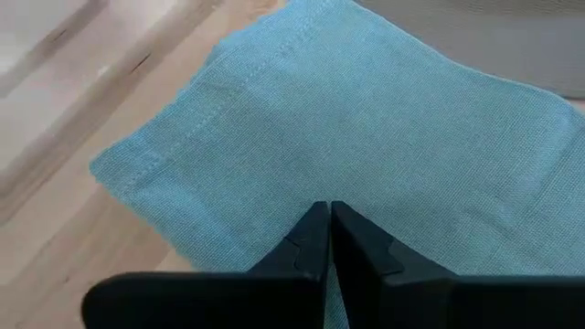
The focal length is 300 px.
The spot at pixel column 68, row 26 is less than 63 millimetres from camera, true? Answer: no
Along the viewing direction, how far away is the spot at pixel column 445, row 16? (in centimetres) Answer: 13.8 centimetres
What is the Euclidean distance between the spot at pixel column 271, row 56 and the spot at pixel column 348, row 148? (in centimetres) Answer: 5.3 centimetres
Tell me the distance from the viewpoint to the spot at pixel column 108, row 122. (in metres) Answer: 0.136 metres
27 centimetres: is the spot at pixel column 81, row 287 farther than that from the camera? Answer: no
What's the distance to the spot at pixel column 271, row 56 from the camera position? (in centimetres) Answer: 12.8 centimetres
